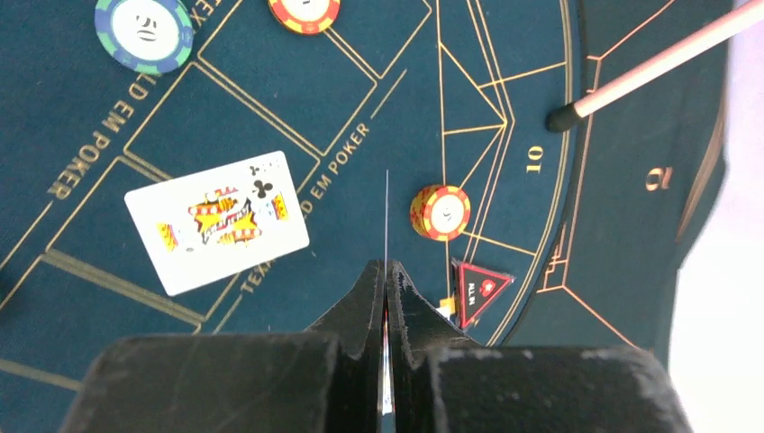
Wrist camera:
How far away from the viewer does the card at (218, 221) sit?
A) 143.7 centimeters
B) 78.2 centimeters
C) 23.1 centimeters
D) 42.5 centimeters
C)
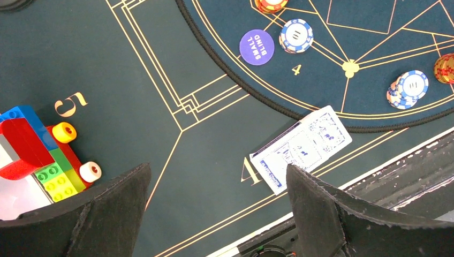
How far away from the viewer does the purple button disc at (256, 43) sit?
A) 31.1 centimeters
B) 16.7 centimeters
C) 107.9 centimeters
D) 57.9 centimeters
A)
